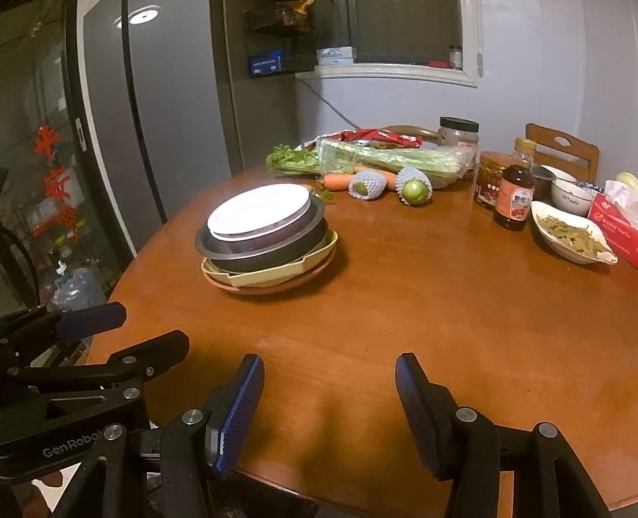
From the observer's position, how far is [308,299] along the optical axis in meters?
0.300

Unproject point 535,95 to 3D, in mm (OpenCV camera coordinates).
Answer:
(1057, -860, 955)

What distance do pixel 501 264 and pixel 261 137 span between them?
110.0 centimetres

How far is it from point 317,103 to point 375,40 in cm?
47.6

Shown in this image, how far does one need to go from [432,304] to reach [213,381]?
227mm

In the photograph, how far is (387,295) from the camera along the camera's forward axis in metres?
0.296

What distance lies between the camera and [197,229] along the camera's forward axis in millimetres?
459

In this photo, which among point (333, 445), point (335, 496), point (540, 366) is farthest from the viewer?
point (540, 366)

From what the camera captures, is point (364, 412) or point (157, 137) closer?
point (364, 412)

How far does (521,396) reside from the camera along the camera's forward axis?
179mm

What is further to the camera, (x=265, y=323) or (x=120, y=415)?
(x=265, y=323)

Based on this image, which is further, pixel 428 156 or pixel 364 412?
pixel 428 156

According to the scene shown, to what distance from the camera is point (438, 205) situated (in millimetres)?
469

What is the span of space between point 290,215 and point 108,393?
0.210 m

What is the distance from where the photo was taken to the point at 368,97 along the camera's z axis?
1301mm

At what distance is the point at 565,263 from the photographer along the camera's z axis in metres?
0.317

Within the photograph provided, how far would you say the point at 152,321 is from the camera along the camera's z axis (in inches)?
11.28

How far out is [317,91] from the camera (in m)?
1.344

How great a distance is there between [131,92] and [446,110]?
148.5 centimetres

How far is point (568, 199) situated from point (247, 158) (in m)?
1.076

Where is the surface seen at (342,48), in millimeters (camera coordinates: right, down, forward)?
(104, -1078, 1169)

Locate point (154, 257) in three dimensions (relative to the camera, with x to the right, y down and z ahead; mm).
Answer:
(-257, -7, 399)

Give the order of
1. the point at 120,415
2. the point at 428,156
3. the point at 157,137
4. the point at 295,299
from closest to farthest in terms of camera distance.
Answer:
1. the point at 120,415
2. the point at 295,299
3. the point at 428,156
4. the point at 157,137
